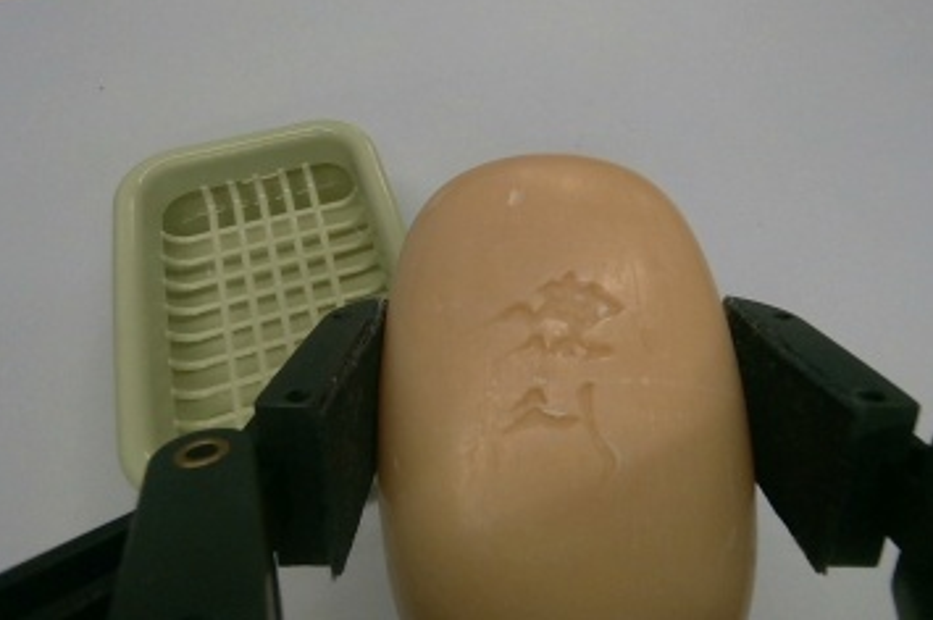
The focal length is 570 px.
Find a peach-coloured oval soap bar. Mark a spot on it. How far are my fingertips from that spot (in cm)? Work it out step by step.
Where the fingertips would meet: pixel (543, 343), depth: about 11.4 cm
Peach-coloured oval soap bar: pixel (566, 468), depth: about 6.6 cm
Ahead = object depth - fingertip depth = 6.6 - 11.4 = -4.8 cm
Right of the fingertips: about -0.1 cm
Down from the fingertips: about 1.1 cm
Distance = sqrt(ahead^2 + right^2 + down^2) = sqrt((-4.8)^2 + (-0.1)^2 + 1.1^2) = 4.9 cm
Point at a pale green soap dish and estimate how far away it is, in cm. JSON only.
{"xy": [258, 232], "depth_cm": 19.4}
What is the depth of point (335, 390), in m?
0.069
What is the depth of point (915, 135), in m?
0.254
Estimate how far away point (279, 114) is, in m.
0.246
